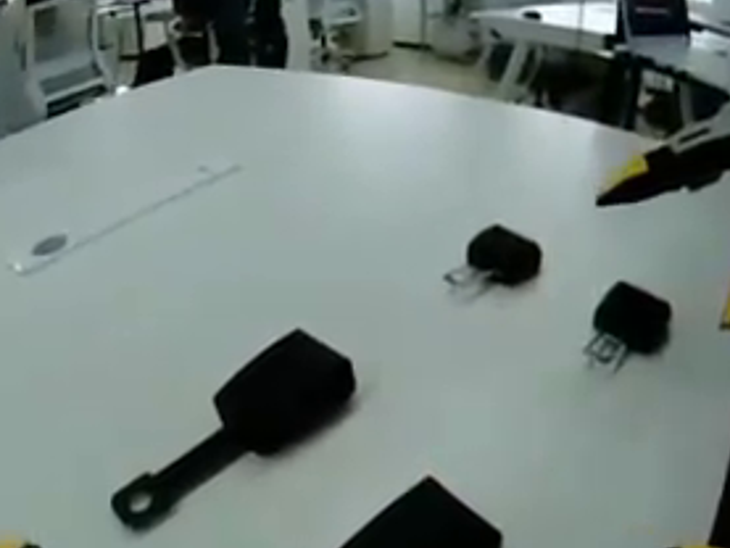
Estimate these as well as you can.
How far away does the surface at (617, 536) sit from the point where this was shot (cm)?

24.0 centimetres.

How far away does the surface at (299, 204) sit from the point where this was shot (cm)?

55.4 centimetres.

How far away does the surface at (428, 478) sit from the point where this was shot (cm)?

24.7 centimetres.

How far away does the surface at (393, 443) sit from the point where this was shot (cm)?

30.1 centimetres.

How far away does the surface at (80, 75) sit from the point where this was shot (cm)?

273.9 centimetres.

